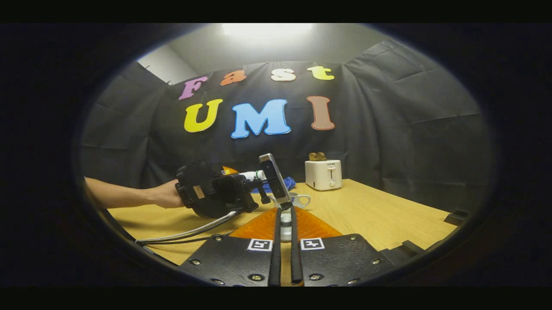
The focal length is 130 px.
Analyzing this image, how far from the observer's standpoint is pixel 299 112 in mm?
718

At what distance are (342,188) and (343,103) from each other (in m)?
0.630

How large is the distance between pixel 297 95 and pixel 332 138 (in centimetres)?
38.7

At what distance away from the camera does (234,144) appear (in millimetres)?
747

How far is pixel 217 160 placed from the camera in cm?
75.8

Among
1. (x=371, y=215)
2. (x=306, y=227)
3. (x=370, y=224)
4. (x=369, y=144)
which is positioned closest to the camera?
(x=306, y=227)

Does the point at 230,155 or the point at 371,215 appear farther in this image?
the point at 230,155

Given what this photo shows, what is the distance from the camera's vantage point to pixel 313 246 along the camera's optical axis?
6.2 centimetres

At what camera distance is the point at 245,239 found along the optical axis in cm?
7.2

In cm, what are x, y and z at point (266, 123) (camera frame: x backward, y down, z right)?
(-73.2, -28.1, -5.9)

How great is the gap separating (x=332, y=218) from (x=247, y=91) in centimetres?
91.8

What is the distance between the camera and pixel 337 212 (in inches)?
11.77

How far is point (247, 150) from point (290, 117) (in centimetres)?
33.6

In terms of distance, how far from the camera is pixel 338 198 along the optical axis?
40.6 centimetres

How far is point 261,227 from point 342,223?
0.229 meters

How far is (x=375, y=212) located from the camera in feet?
0.781

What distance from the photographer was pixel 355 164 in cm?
69.2

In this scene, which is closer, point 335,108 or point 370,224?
point 370,224

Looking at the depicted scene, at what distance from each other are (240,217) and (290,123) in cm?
62.3

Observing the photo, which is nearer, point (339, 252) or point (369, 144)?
point (339, 252)

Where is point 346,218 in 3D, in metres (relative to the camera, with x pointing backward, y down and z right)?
(-0.251, 0.146, 0.167)

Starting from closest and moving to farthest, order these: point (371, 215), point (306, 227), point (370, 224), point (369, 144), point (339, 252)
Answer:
point (339, 252) → point (306, 227) → point (370, 224) → point (371, 215) → point (369, 144)

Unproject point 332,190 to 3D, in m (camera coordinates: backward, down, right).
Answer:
(-0.513, 0.124, 0.241)
